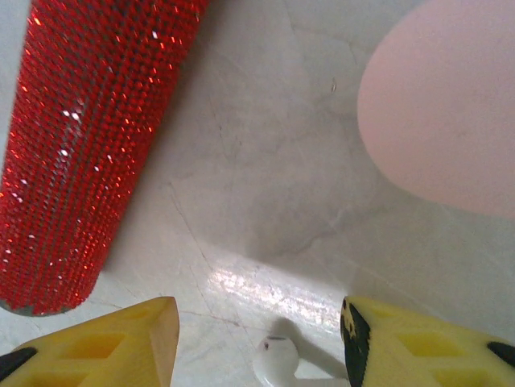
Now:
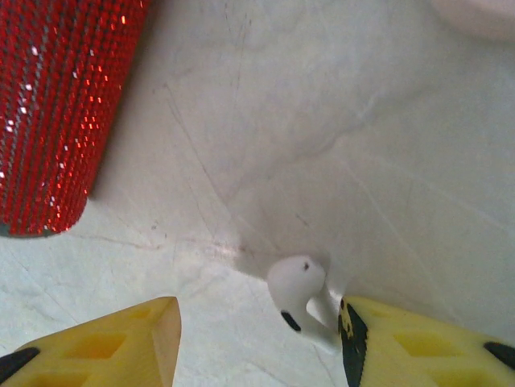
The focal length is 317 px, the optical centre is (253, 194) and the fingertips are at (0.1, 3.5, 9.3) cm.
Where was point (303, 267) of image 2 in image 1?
[287, 345]
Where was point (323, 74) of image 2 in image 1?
[300, 189]
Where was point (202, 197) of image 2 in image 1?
[201, 277]
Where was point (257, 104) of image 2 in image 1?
[247, 207]
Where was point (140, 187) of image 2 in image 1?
[146, 264]
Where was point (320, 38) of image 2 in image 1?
[297, 161]
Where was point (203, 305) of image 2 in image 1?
[202, 369]
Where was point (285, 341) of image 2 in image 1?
out of view
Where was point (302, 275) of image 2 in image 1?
[285, 354]
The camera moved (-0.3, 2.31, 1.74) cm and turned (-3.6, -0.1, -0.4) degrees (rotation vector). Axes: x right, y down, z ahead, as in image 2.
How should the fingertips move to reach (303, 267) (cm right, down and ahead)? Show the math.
In image 1: (287, 345)
Lens distortion: small
Corrected for the turn = (287, 345) rotated by (3.6, 0.1, 0.4) degrees = (286, 321)
Disparity in y = 321 - 267 = 54 px
Pixels from centre = 321 - 194 = 127 px
Depth = (focal length × move down - pixels from centre × move ahead) / disparity = (317 × 2.31 - 127 × 1.74) / 54 = (732.27 - 220.98) / 54 = 511.29 / 54 = 9.5 cm
Right of the camera = (x - centre x) × depth / focal length = (303 - 253) × 9.5 / 317 = 1.5 cm
Down from the camera = (y - centre y) × depth / focal length = (267 - 194) × 9.5 / 317 = 2.2 cm
From the fingertips = (right, down, depth) - fingertips = (1.5, 2.2, 9.5) - (0.1, 3.5, 9.3) = (1.4, -1.3, 0.2) cm
Between the fingers? maybe
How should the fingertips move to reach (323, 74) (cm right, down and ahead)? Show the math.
In image 1: (300, 189)
Lens distortion: small
Corrected for the turn = (300, 189) rotated by (3.6, 0.1, 0.4) degrees = (301, 169)
Disparity in y = 169 - 74 = 95 px
Pixels from centre = 169 - 194 = -25 px
Depth = (focal length × move down - pixels from centre × move ahead) / disparity = (317 × 2.31 - (-25) × 1.74) / 95 = (732.27 - (-43.5)) / 95 = 775.77 / 95 = 8.2 cm
Right of the camera = (x - centre x) × depth / focal length = (323 - 253) × 8.2 / 317 = 1.8 cm
Down from the camera = (y - centre y) × depth / focal length = (74 - 194) × 8.2 / 317 = -3.1 cm
From the fingertips = (right, down, depth) - fingertips = (1.8, -3.1, 8.2) - (0.1, 3.5, 9.3) = (1.7, -6.6, -1.1) cm
Between the fingers? no
